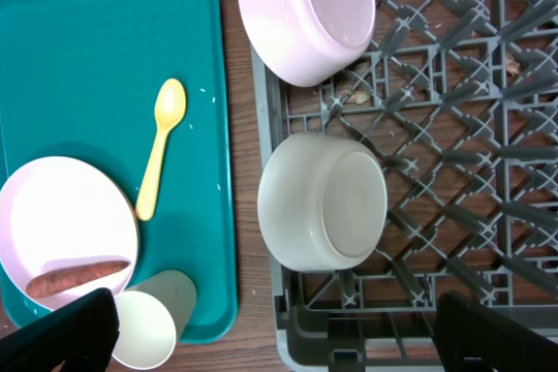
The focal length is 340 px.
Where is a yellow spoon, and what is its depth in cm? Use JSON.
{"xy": [171, 101], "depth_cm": 35.5}
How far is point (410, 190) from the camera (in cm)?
33.7
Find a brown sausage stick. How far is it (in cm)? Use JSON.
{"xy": [61, 279], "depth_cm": 38.5}
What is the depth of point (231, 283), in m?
0.368
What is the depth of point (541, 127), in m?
0.302
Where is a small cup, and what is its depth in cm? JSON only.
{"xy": [322, 196], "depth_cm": 22.6}
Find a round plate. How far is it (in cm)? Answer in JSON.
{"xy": [65, 226], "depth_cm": 40.1}
